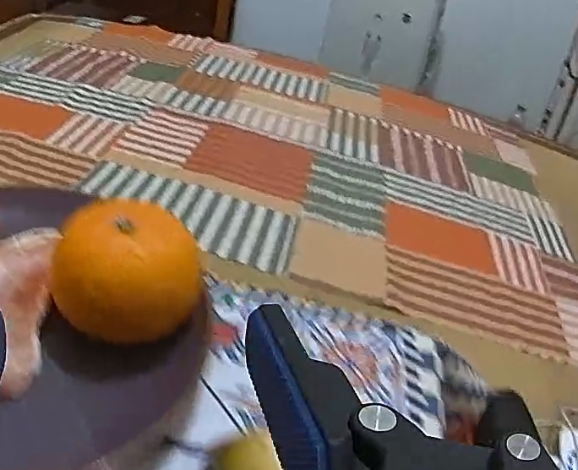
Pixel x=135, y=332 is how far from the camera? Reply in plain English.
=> About 8.1 inches.
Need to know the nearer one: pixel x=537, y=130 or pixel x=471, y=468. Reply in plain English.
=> Pixel x=471, y=468 is closest.
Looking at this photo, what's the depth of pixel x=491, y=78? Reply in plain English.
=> That's 78.0 inches.
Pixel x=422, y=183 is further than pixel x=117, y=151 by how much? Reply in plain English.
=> Around 5.9 inches deeper.
